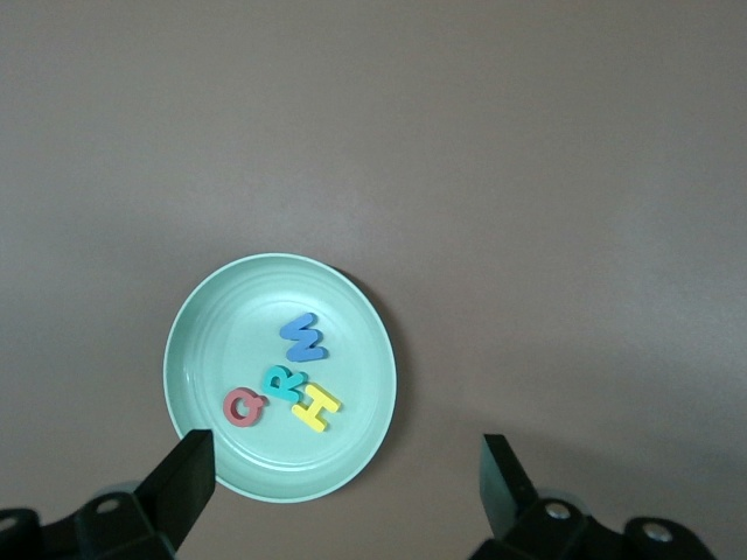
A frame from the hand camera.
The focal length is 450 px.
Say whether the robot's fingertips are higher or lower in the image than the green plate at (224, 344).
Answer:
lower
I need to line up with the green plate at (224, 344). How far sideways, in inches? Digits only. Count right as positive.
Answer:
-4.8
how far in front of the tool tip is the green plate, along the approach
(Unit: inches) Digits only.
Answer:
9.0
